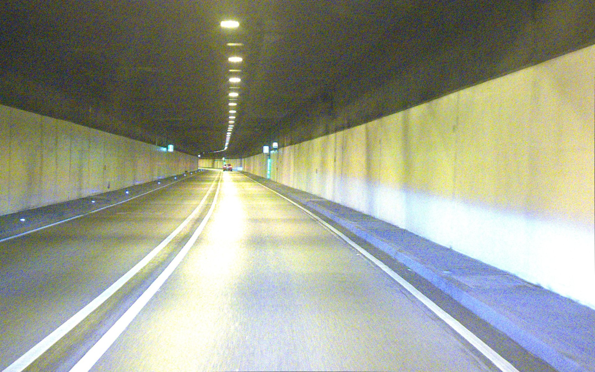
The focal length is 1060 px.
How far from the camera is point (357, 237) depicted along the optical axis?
2219 cm

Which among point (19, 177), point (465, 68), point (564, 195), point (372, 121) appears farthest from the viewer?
point (372, 121)

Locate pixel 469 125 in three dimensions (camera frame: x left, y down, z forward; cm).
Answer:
(-284, -92, 1733)

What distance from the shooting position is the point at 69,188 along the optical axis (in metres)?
35.1

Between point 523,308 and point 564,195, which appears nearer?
point 523,308

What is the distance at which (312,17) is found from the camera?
24562 millimetres

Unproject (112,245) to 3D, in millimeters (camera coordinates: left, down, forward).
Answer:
(3282, 1137, 19092)

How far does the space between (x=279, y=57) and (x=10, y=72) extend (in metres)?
10.5

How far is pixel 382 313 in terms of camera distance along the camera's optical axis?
1099 centimetres

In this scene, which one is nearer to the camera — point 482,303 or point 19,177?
point 482,303

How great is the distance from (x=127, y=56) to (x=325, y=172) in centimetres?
1592

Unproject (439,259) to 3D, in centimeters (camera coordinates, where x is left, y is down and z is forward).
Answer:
(-215, 114, 1588)

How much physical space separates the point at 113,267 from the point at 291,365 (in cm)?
780

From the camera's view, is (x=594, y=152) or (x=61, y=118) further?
(x=61, y=118)

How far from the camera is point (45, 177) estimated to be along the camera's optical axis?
30702 mm

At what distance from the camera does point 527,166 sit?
13.4 m

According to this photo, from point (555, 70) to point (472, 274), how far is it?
9.91ft

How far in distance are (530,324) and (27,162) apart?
68.8 feet

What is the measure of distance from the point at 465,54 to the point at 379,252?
368 centimetres

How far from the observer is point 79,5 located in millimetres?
23087

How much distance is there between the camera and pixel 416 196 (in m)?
22.8

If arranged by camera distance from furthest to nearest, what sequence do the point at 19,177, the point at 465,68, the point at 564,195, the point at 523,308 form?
the point at 19,177
the point at 465,68
the point at 564,195
the point at 523,308

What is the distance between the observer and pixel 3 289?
1263 cm
